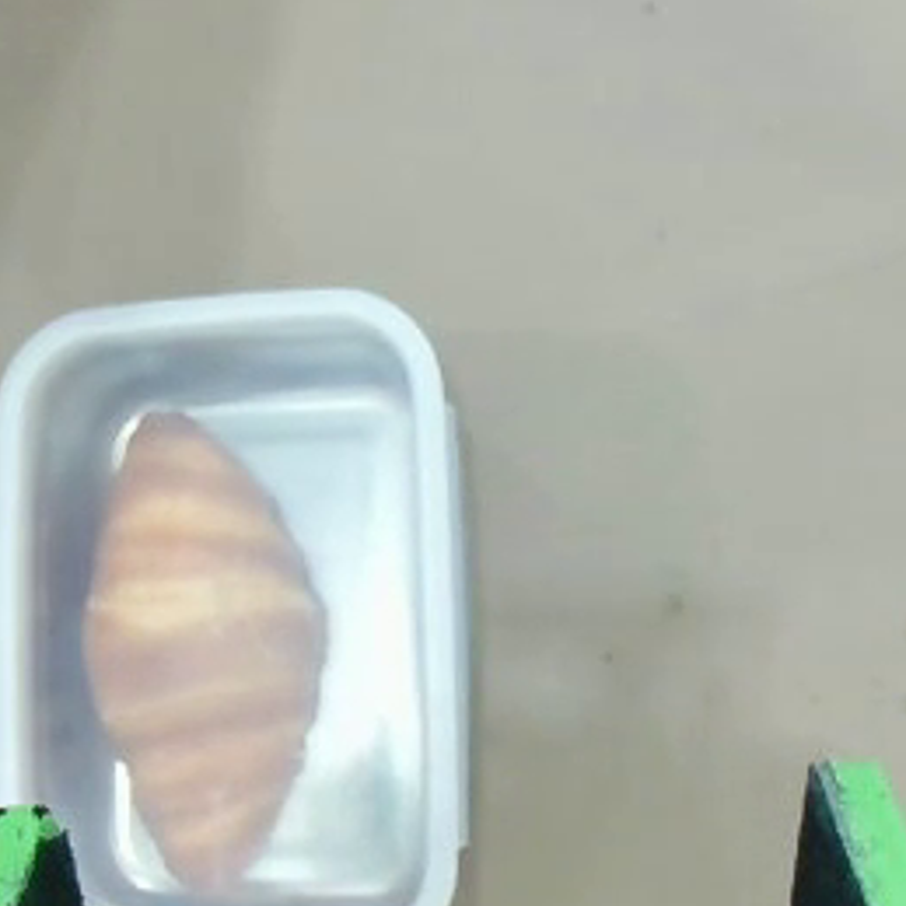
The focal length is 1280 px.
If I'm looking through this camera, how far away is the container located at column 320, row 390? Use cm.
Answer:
About 40.2 cm.
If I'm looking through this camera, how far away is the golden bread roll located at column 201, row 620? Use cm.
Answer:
About 35.8 cm.
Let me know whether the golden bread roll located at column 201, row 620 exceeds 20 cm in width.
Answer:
no
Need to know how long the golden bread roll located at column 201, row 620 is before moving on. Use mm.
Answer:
139 mm end to end.
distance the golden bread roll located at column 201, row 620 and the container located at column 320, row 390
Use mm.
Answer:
88 mm
